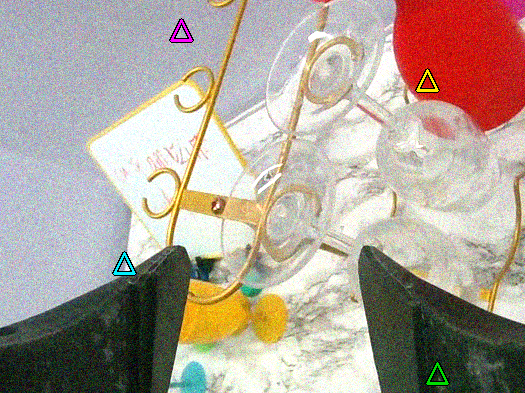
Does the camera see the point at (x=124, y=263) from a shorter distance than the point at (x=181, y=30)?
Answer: No.
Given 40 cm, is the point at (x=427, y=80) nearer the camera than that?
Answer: Yes.
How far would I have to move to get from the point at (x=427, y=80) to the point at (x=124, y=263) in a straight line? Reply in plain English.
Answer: The distance is about 97.1 cm.
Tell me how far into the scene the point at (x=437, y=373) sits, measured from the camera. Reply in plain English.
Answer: It's 6.7 cm away.
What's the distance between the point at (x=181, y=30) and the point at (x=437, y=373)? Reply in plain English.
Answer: It's about 64.3 cm.
